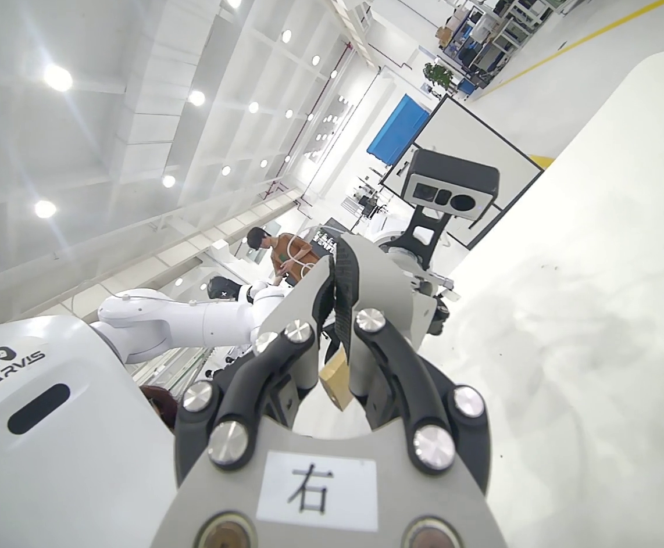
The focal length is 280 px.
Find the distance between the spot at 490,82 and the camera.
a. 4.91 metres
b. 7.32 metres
a. 4.91 metres
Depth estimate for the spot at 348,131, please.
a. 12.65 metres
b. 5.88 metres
b. 5.88 metres
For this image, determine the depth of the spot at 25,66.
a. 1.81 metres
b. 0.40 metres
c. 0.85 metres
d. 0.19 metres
a. 1.81 metres
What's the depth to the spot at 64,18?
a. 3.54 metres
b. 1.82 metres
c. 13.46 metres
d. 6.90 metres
b. 1.82 metres
